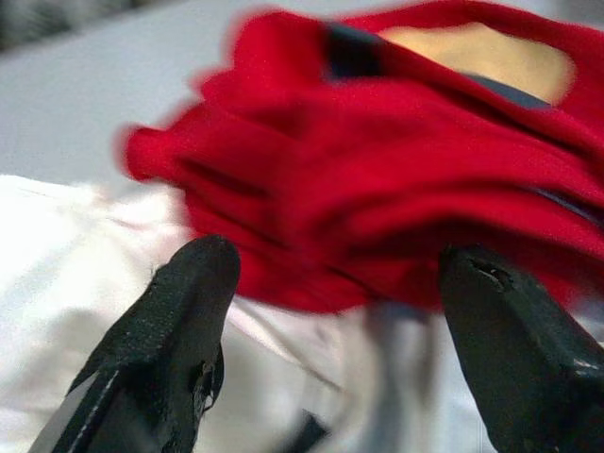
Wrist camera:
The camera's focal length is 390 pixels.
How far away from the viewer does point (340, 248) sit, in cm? 11.2 cm from the camera.
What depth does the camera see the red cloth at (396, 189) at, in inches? 3.8 in or so.
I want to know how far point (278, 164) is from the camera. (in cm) It's roughly 11.2 cm from the lens.
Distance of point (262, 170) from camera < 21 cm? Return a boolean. True
